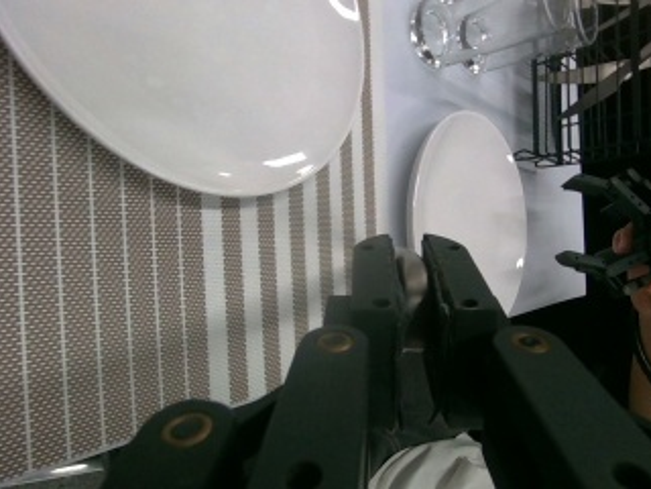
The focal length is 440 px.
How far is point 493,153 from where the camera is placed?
1.379ft

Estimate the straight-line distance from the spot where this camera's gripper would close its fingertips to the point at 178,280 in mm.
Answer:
145

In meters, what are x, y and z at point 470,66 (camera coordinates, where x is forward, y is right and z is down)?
(0.416, 0.141, -0.173)

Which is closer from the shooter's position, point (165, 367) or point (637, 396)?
point (165, 367)

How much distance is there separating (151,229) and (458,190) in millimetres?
273

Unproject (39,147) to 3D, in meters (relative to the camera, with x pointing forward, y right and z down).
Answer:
(0.186, -0.114, -0.039)

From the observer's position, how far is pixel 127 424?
0.207 meters

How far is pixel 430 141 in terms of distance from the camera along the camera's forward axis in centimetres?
33.6

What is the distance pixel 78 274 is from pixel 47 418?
0.192ft

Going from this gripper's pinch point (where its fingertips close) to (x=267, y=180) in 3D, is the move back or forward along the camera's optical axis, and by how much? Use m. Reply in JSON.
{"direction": "forward", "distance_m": 0.128}

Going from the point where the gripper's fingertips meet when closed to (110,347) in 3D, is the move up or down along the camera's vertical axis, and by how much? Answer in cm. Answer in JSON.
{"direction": "down", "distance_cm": 3.8}

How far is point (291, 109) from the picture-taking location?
0.267m

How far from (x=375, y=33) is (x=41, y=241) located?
10.22 inches

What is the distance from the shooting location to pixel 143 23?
0.213m

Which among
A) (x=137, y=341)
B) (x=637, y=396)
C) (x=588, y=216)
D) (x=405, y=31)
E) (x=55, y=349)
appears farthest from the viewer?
(x=588, y=216)

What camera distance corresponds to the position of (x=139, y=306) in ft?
0.693

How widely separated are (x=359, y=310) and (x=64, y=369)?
0.538 ft

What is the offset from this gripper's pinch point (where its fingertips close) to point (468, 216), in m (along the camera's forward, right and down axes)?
(0.295, 0.116, -0.033)

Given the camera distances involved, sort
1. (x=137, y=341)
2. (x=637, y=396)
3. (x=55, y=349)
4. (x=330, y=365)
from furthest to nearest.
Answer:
(x=637, y=396) > (x=137, y=341) > (x=55, y=349) > (x=330, y=365)

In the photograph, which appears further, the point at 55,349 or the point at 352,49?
the point at 352,49

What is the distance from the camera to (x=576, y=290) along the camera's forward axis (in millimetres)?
634

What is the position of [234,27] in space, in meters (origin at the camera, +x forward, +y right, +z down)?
(0.246, -0.049, -0.119)

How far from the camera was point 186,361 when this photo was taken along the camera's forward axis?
0.226 metres

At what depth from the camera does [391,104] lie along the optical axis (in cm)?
34.1

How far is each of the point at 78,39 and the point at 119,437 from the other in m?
0.171

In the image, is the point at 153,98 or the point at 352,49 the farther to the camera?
the point at 352,49

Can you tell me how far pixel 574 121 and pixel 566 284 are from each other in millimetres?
229
